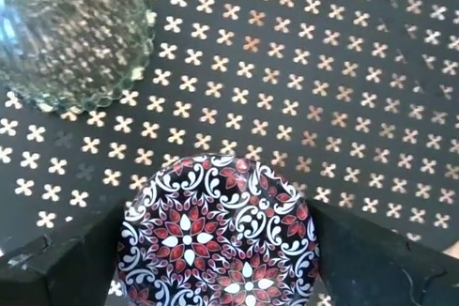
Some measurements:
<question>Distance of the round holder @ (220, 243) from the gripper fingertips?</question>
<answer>About 2.0 cm.</answer>
